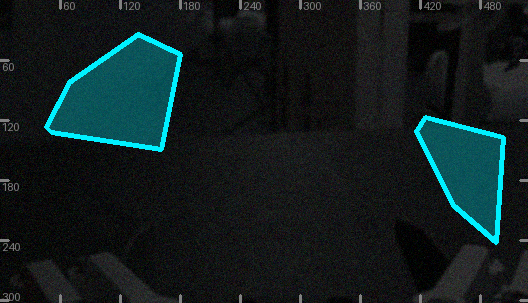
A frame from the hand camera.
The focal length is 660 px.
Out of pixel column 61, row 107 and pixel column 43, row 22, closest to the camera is pixel column 61, row 107.
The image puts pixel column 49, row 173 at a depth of 54 centimetres.
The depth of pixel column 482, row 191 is 53 centimetres.
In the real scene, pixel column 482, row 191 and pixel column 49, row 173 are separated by 35 centimetres, point to point.
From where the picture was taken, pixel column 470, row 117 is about 167 centimetres away.
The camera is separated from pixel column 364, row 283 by 41 centimetres.
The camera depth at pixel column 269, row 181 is 54 centimetres.
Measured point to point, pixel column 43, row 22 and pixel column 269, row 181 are 494 centimetres apart.
